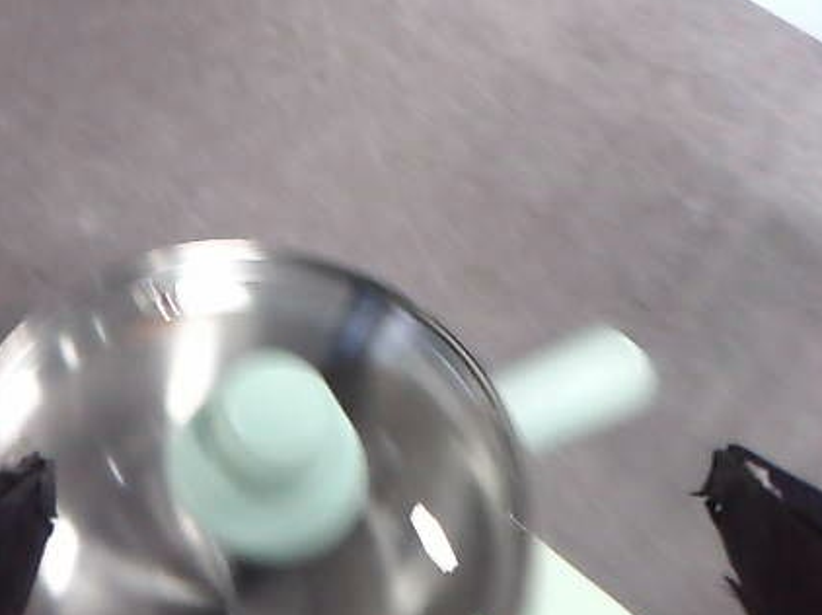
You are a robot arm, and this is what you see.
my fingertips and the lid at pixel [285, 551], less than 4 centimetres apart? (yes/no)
No
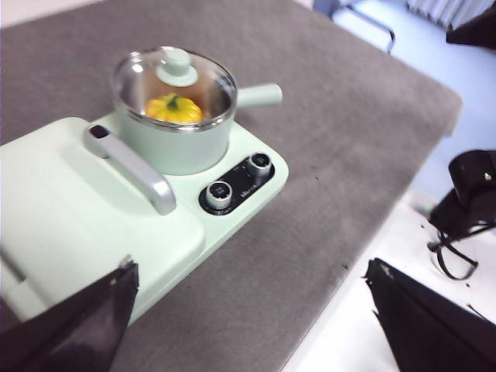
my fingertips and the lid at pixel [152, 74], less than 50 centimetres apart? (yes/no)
Yes
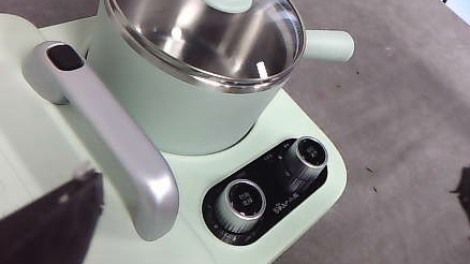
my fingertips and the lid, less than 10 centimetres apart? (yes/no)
No
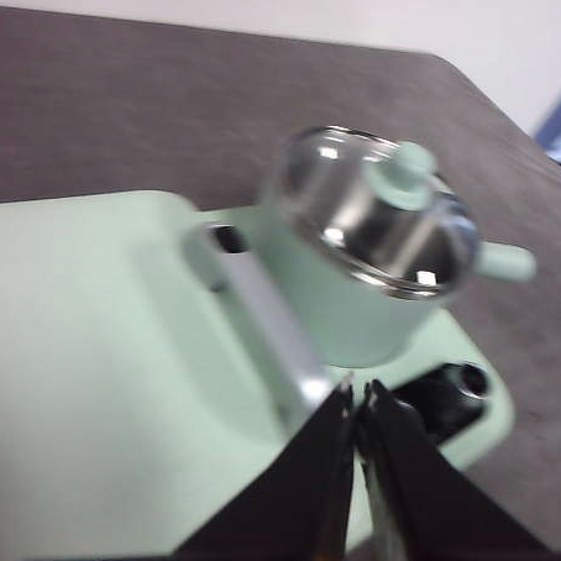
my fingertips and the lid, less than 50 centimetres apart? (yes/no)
Yes
